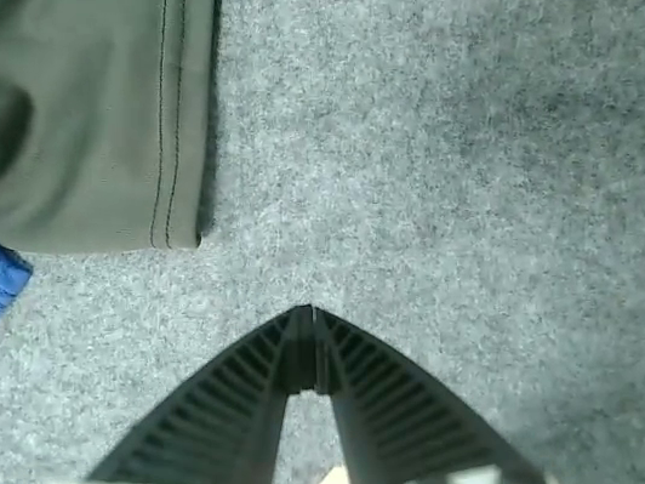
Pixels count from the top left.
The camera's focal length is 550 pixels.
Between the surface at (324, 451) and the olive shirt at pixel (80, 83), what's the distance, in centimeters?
Looks like 18.7 cm.

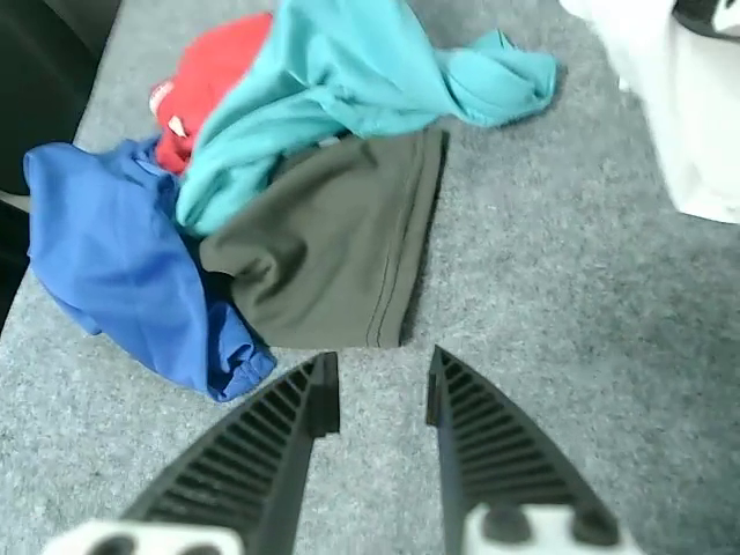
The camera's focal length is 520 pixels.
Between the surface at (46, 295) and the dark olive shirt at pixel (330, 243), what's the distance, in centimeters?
Looks like 27.4 cm.

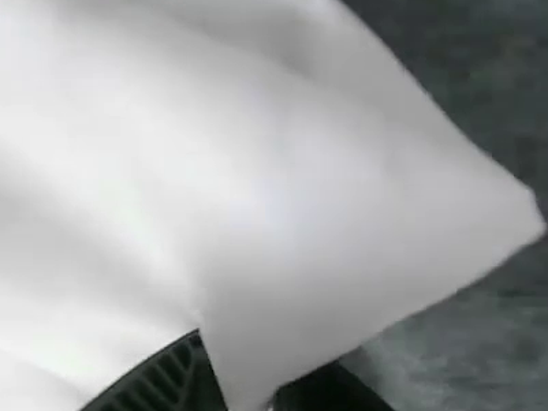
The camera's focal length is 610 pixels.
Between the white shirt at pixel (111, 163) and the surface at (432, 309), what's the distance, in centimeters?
Looks like 6.8 cm.

